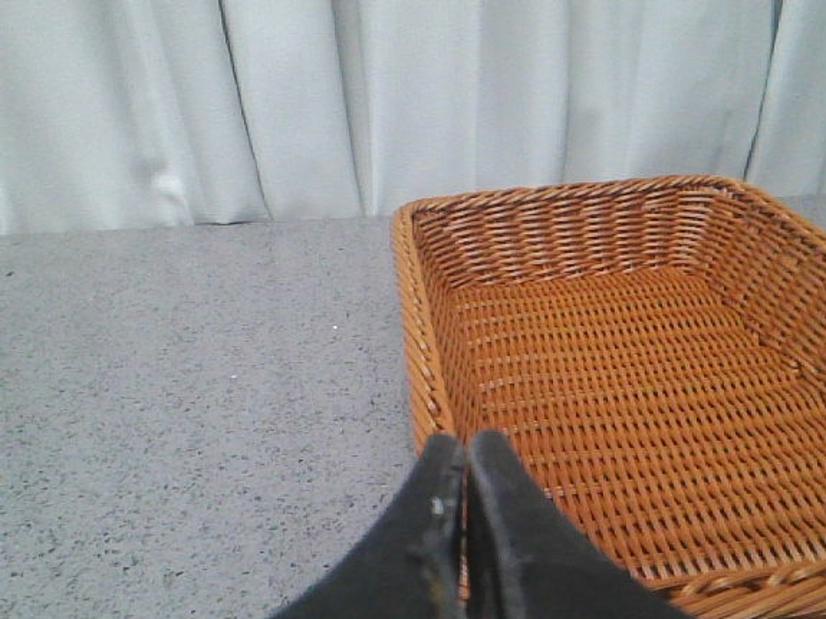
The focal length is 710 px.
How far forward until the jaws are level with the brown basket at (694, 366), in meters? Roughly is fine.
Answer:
0.25m
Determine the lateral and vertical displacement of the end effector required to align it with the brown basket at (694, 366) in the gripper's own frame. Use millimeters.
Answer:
130mm right, 89mm down
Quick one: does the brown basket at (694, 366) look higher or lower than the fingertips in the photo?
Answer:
higher
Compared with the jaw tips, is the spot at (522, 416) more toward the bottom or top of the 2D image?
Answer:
top
